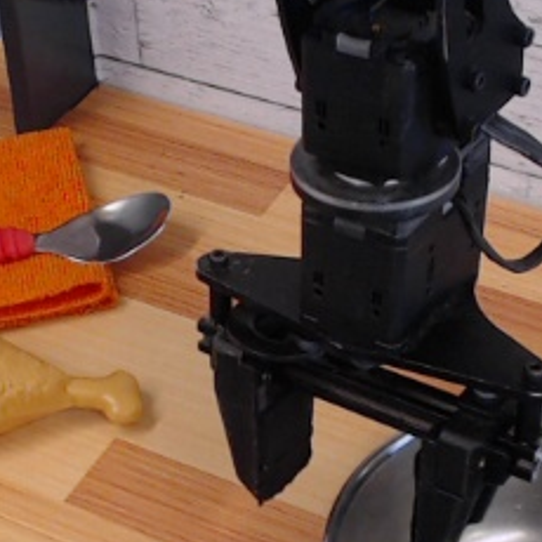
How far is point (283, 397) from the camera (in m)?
0.398
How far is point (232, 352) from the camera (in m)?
0.376
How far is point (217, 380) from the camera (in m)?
0.383
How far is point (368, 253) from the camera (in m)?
0.335
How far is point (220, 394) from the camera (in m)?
0.385
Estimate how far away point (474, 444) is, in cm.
34.5
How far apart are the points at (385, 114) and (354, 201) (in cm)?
2.0
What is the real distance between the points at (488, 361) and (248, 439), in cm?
7.6
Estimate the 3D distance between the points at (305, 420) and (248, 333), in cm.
4.2
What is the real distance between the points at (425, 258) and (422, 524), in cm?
7.1
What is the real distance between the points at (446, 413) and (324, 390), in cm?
3.5
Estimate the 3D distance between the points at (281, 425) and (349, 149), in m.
0.101
